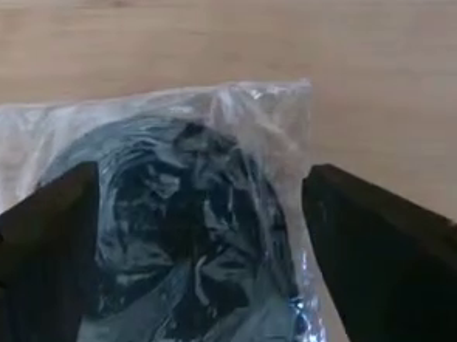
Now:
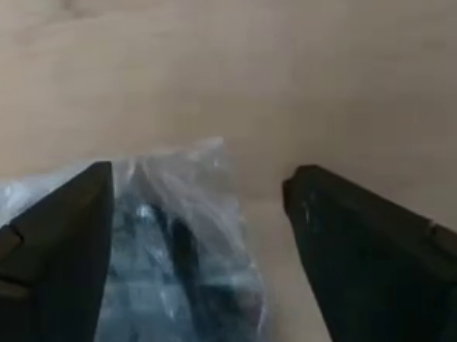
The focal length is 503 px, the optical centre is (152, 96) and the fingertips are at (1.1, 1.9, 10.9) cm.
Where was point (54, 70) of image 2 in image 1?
[85, 48]
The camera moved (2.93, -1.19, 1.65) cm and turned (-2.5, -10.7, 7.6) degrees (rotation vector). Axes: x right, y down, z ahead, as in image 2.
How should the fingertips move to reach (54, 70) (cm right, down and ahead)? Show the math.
In image 1: (85, 48)
Lens distortion: small
Corrected for the turn = (85, 48) rotated by (2.5, 10.7, -7.6) degrees = (172, 29)
Shift in x = 172 − 54 = 118 px
Pixels from centre = 172 − 152 = 20 px
Depth = (focal length × move right − pixels from centre × move ahead) / shift = (503 × 2.93 − 20 × 1.65) / 118 = (1473.79 − 33) / 118 = 1440.79 / 118 = 12.2 cm
Right of the camera = (x − centre x) × depth / focal length = (54 − 152) × 12.2 / 503 = -2.4 cm
Down from the camera = (y − centre y) × depth / focal length = (70 − 96) × 12.2 / 503 = -0.6 cm
From the fingertips = (right, down, depth) − fingertips = (-2.4, -0.6, 12.2) − (1.1, 1.9, 10.9) = (-3.5, -2.5, 1.3) cm
Between the fingers? no
